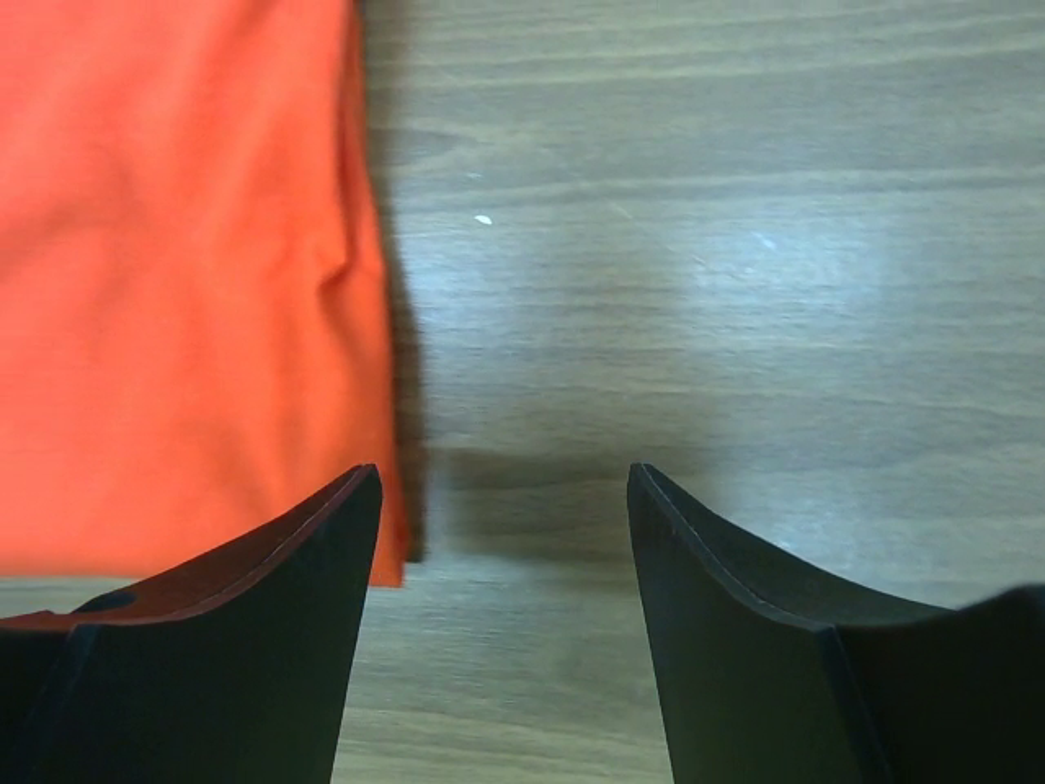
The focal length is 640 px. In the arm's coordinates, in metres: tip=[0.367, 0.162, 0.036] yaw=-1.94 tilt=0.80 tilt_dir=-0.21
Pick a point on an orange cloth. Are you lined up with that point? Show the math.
Orange cloth: at (198, 343)
Where the gripper would land if lowered straight down: (516, 463)
Error right in the image ≈ -0.087 m
Error up in the image ≈ 0.032 m
Image right, in the arm's axes = (cos(yaw), sin(yaw)) = (cos(-1.94), sin(-1.94)) = (-0.361, -0.933)
Image up, in the arm's axes = (-sin(yaw), cos(yaw)) = (0.933, -0.361)
Move = error right × image right + error up × image up = -0.087 × (-0.361, -0.933) + 0.032 × (0.933, -0.361) = (0.061, 0.070) m
Goal = tip + move = (0.367, 0.162) + (0.061, 0.070) = (0.428, 0.232) m
Length of the move = √(0.061² + 0.070²) = 0.093 m
Lined up (within 0.02 m)? 0.093 ≥ 0.02, so no
